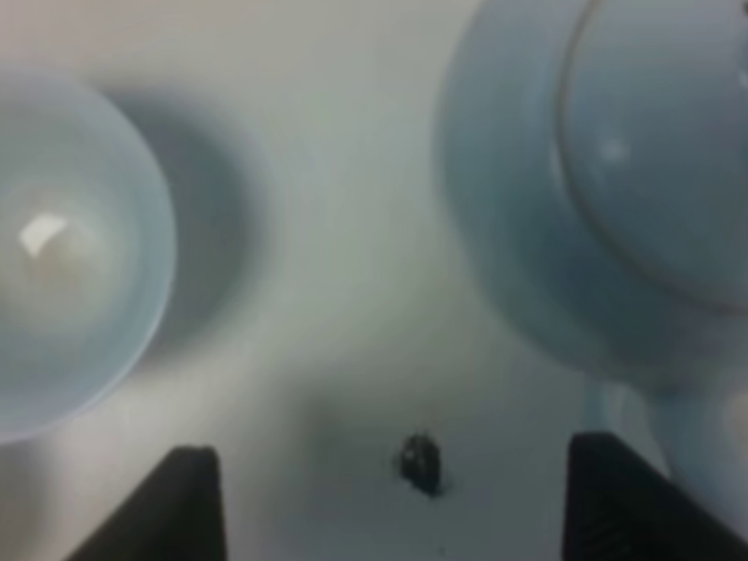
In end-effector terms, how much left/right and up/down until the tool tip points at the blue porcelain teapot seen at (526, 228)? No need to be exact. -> right: 0.03 metres and up: 0.01 metres
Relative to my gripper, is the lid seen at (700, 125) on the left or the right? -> right
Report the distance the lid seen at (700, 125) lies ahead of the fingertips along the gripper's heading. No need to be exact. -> about 0.07 metres
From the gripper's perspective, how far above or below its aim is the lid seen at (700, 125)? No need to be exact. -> up: 0.03 metres
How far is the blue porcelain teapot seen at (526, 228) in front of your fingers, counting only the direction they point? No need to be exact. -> about 0.06 metres
